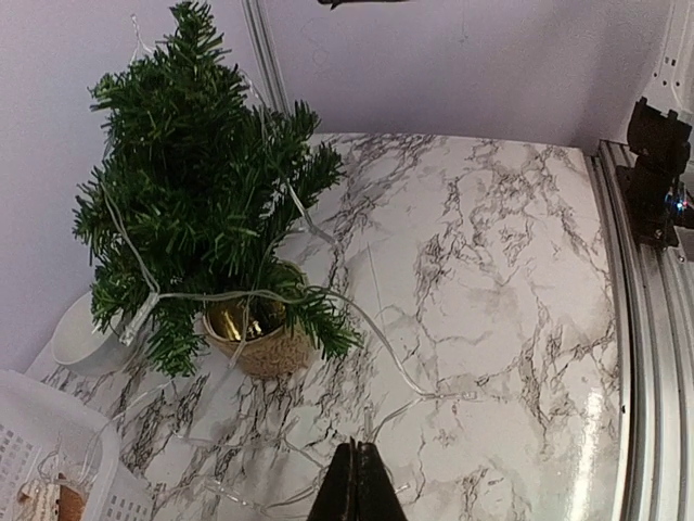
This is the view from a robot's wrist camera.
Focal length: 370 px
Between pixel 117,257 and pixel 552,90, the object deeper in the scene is pixel 552,90.
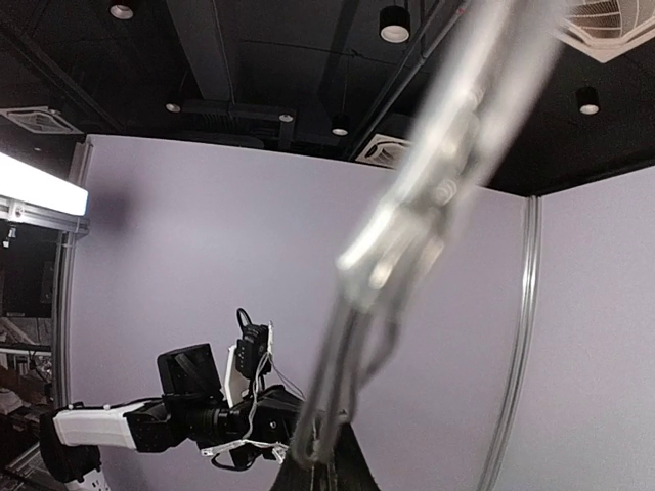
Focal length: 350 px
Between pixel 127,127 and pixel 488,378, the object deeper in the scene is pixel 127,127.
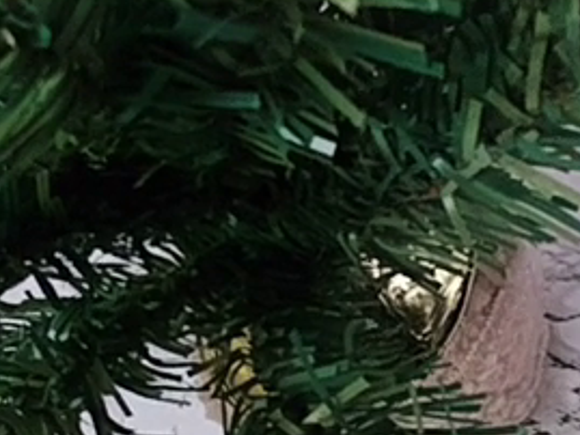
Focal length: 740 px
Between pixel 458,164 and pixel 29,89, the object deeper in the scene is pixel 458,164.
